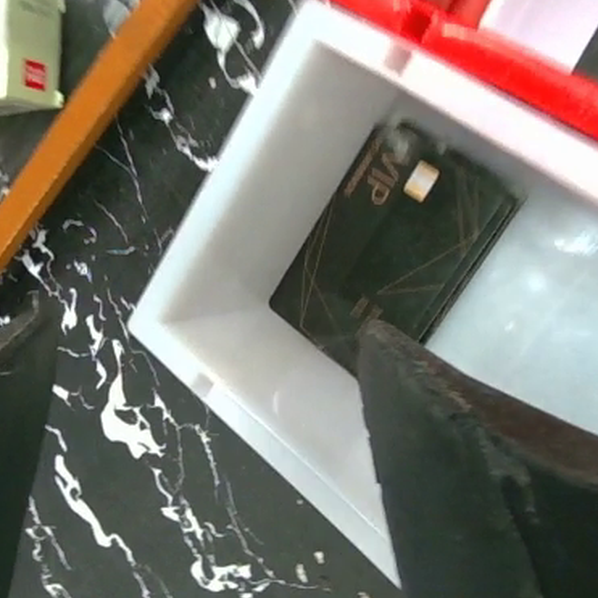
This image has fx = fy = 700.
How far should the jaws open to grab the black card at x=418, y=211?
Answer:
5.8 centimeters
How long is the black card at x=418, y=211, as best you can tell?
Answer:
8.8 centimeters
